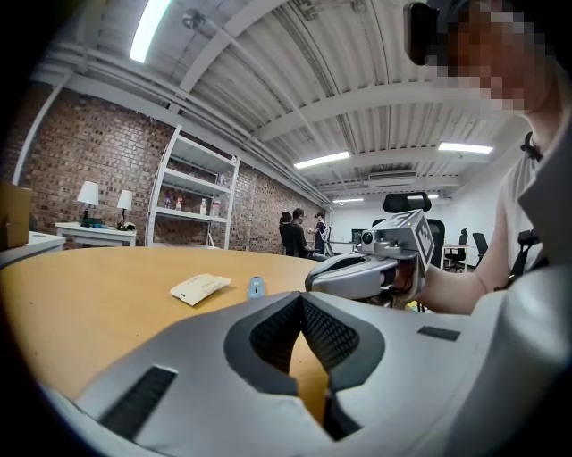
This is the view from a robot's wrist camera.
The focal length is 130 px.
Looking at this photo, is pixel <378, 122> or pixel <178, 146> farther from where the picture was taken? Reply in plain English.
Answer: Between pixel <378, 122> and pixel <178, 146>, the one lying at greater depth is pixel <378, 122>.
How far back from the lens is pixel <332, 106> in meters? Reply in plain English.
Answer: Relative to the camera, pixel <332, 106> sits at a depth of 1.57 metres.
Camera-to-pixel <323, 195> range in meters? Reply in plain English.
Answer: The estimated depth of pixel <323, 195> from the camera is 4.72 metres.
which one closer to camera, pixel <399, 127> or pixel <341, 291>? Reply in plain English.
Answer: Comparing how far pixel <399, 127> and pixel <341, 291> are from the camera, the nearer is pixel <341, 291>.
